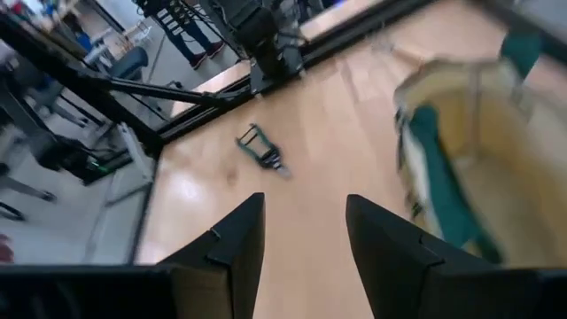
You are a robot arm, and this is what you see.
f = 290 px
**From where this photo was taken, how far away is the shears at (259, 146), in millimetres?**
It's 547 mm away.

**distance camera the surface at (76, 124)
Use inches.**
Its depth is about 143.5 in.

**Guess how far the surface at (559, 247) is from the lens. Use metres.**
About 0.255 m from the camera.

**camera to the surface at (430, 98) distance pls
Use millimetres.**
Somewhere near 256 mm.

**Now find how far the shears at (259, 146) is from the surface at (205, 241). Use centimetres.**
About 48.1 cm.

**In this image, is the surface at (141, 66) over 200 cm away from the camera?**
Yes

